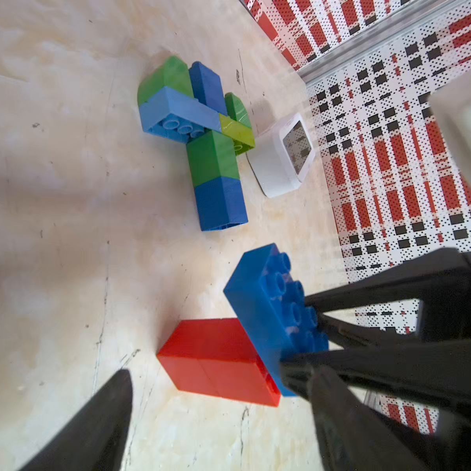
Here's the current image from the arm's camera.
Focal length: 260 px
The Euclidean distance from the gripper fingertips to the curved green brick at (237, 112) is 24 cm.
The separation between the fingertips and the blue brick at (219, 195) measures 15 cm.
Right now, the green end brick at (211, 154) is 17 cm from the gripper tips.
